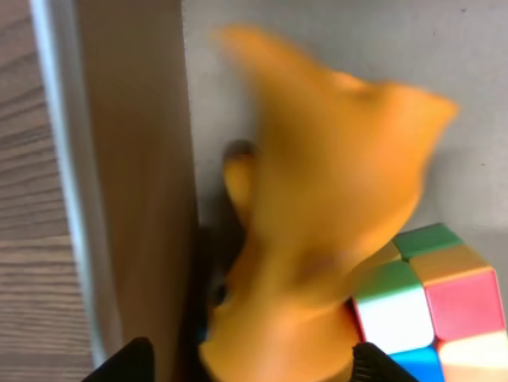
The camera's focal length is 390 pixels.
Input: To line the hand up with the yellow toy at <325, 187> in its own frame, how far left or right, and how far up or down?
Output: 22 mm right, 29 mm up
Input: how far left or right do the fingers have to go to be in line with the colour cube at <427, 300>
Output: 62 mm right
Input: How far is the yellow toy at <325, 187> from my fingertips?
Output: 54 mm
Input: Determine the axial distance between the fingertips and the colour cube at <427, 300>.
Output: 41 mm
